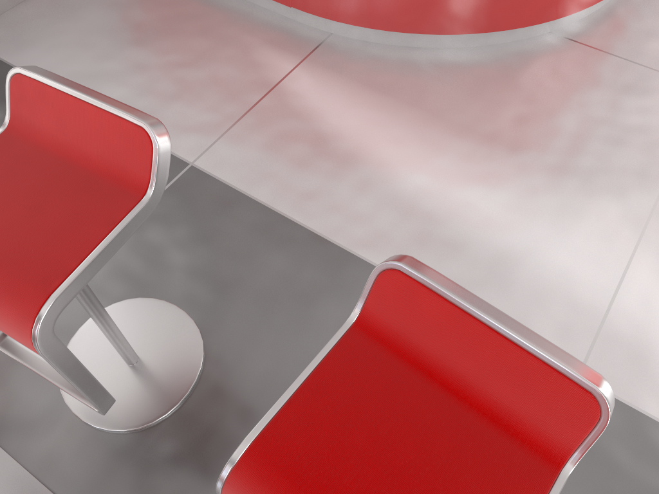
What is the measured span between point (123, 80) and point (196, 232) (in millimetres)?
892

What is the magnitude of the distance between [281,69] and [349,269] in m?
1.04

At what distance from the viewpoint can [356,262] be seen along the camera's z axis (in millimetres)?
1893

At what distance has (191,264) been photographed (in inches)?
74.4

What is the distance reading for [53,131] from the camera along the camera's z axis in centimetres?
116

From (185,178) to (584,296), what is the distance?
1431 mm

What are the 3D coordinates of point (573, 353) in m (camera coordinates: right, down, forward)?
(0.73, 0.32, 1.71)

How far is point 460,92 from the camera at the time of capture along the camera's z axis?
2.36 metres

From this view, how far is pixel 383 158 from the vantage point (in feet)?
7.06

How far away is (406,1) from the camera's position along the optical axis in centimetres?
231

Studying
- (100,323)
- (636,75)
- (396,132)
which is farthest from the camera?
(636,75)

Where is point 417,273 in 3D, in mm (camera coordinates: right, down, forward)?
(135, 40, 869)

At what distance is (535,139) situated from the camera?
7.24 feet

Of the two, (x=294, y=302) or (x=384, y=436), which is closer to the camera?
(x=384, y=436)

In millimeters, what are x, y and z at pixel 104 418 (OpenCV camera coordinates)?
(-628, 479, 1593)

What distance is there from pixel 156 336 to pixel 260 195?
0.62m

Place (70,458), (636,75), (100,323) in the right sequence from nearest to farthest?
(100,323), (70,458), (636,75)

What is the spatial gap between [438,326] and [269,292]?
1021 millimetres

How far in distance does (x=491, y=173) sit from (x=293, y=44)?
3.52 ft

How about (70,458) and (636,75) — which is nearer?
(70,458)

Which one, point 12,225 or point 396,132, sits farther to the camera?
point 396,132

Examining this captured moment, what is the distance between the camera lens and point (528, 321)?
5.80 ft

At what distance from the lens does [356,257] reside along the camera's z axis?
74.9 inches
